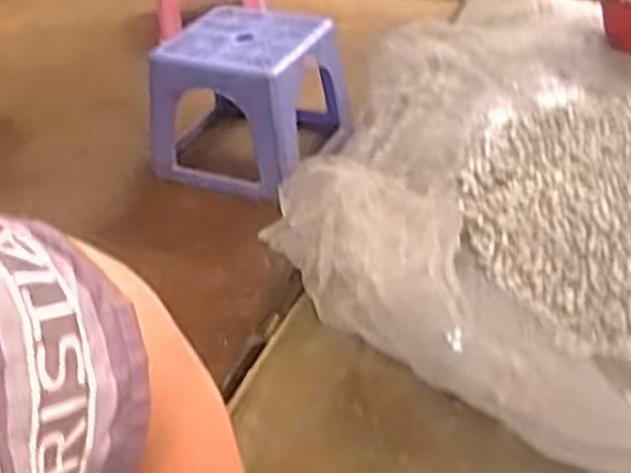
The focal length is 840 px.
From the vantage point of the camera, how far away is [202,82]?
1253 mm

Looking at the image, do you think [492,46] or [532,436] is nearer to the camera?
[532,436]

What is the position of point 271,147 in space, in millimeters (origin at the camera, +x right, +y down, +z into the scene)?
(-66, -136, 1276)

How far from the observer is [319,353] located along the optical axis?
0.815m

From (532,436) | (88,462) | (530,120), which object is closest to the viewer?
(88,462)

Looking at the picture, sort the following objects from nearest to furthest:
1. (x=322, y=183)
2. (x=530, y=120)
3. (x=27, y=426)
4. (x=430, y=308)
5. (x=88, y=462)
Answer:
(x=27, y=426) → (x=88, y=462) → (x=430, y=308) → (x=322, y=183) → (x=530, y=120)

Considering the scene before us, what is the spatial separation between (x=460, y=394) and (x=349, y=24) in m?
1.436

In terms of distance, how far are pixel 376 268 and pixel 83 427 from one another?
2.093ft

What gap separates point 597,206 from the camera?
94.6cm

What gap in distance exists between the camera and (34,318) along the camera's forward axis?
212 mm

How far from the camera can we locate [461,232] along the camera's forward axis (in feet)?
3.062

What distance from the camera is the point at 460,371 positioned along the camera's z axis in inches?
29.12

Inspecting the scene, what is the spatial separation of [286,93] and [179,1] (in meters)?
0.640

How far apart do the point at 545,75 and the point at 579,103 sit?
10.4 cm

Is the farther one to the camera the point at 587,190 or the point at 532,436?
the point at 587,190

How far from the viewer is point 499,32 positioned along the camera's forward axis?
1.365 meters

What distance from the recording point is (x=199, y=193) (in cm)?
132.1

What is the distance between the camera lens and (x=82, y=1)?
7.083ft

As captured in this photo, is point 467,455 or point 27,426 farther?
point 467,455

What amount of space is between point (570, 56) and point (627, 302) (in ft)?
1.987

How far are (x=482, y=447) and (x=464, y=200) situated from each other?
1.253 feet

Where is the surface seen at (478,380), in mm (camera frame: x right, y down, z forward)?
(141, 125, 728)

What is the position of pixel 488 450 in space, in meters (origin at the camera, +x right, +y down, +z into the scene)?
(0.143, 0.177, 0.697)
